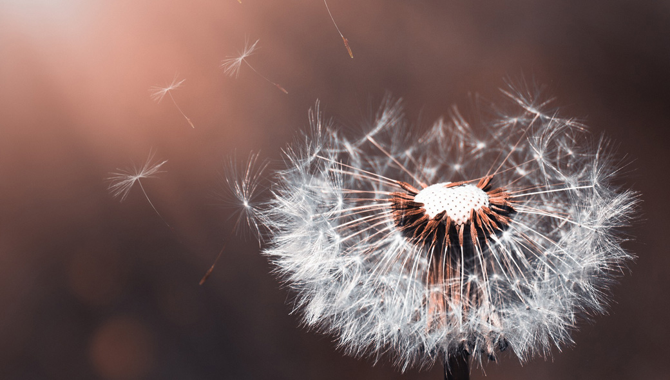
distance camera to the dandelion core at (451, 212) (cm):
7
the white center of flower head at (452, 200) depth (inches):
3
